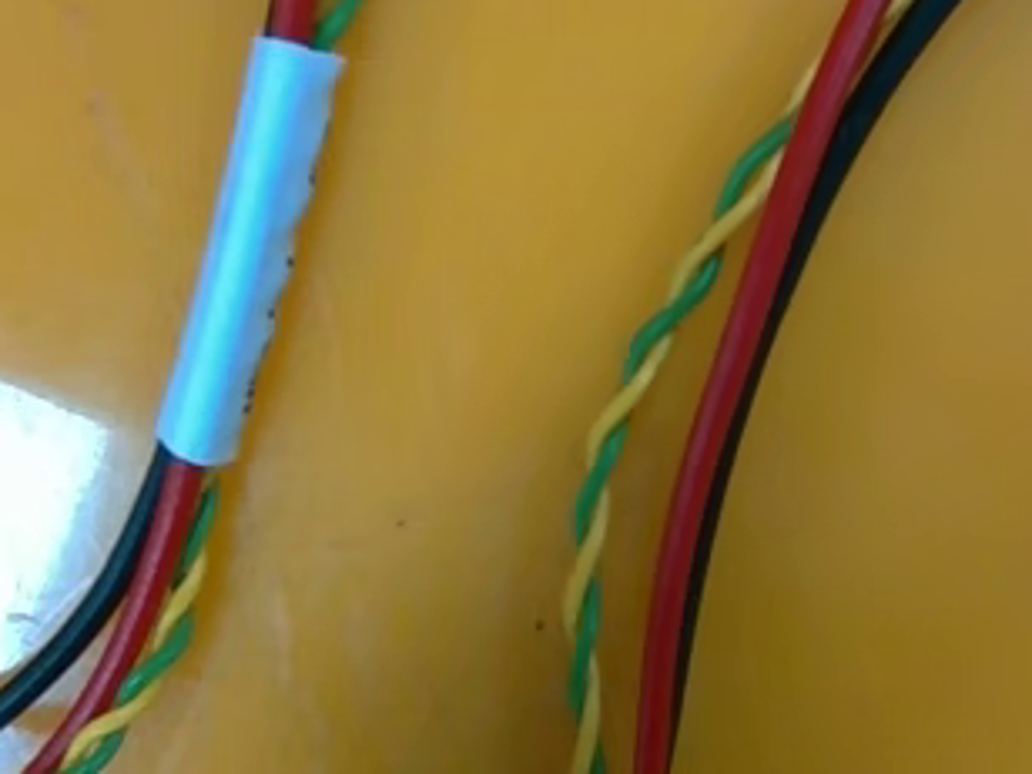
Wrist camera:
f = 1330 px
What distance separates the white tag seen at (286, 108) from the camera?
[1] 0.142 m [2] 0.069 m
2
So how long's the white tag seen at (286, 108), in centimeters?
2.3 cm
